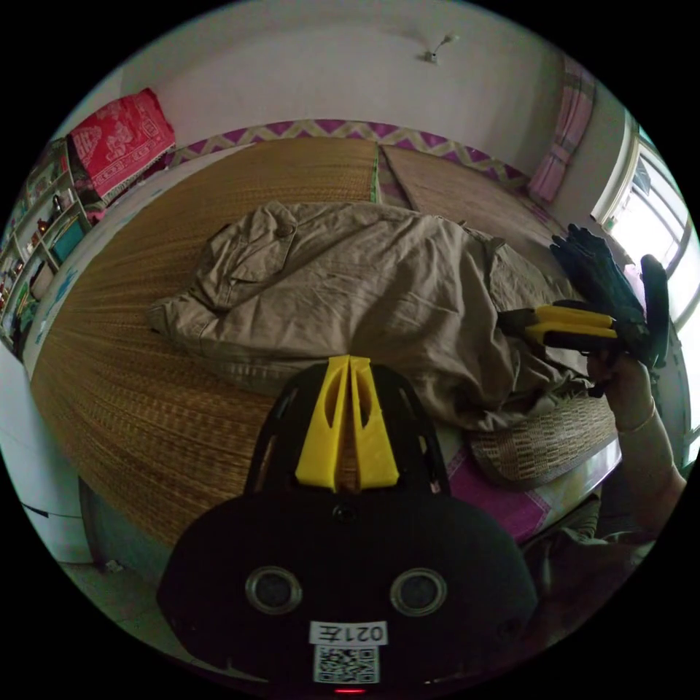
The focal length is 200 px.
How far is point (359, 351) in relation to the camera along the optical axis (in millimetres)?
205
